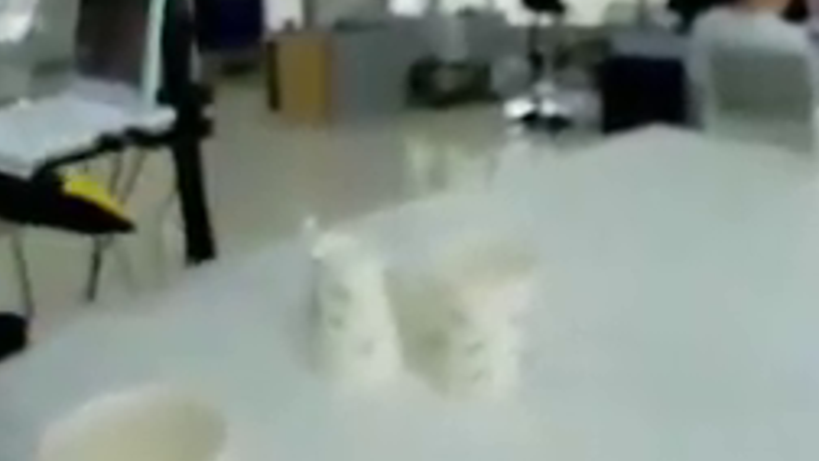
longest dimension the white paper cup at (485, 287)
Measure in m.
About 0.096 m.
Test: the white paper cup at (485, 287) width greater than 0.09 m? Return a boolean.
False
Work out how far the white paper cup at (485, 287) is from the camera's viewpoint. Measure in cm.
About 38.4 cm.
